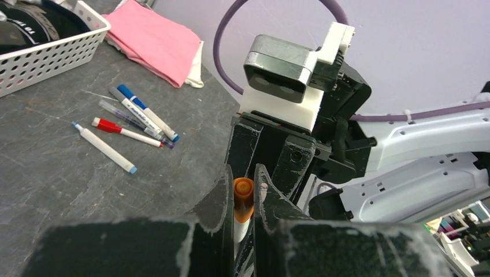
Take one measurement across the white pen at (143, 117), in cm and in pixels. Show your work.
Actual span ~ 12.4 cm
Edge pixels: (110, 87), (162, 135)
Apparent span = sqrt((162 - 110)**2 + (135 - 87)**2) = 71 px
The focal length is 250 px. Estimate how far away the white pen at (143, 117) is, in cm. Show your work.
Distance from the camera = focal length * actual span / apparent span = 250 * 12.4 / 71 = 43.7 cm
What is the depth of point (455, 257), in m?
1.082
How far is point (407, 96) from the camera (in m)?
0.614
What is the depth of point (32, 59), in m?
0.311
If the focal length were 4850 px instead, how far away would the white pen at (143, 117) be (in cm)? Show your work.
Distance from the camera = focal length * actual span / apparent span = 4850 * 12.4 / 71 = 847.0 cm
